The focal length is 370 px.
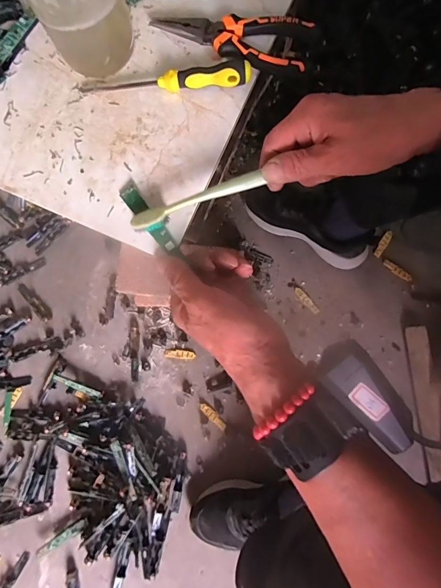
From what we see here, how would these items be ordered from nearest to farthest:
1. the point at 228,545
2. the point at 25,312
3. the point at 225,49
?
the point at 225,49 → the point at 228,545 → the point at 25,312

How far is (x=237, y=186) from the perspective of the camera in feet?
0.952

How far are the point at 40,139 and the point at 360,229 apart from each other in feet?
1.636

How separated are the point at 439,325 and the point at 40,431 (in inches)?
29.91

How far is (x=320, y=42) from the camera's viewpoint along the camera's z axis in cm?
64.3

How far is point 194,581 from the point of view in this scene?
0.686 meters

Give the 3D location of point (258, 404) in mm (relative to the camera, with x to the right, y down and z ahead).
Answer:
(24, 71, 260)

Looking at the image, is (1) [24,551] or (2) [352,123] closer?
(2) [352,123]

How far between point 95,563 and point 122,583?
56 mm

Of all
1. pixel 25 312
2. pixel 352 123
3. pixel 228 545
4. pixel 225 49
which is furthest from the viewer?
pixel 25 312

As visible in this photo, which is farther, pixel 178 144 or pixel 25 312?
pixel 25 312

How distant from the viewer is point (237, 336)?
26.4cm

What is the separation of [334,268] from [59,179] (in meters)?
0.560

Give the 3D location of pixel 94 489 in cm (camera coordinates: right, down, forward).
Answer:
(-22.4, 33.5, 68.9)

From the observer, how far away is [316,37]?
0.638 meters

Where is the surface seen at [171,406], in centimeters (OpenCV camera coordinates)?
(-9.4, 20.2, 71.8)

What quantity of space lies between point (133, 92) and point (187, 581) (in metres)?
0.757

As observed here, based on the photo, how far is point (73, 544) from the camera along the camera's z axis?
2.239 feet

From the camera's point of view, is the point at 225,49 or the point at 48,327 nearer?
the point at 225,49

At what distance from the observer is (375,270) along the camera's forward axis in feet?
2.385

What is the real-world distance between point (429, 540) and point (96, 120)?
0.394 metres

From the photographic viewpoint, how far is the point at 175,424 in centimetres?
71.3

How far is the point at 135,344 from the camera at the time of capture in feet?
2.391
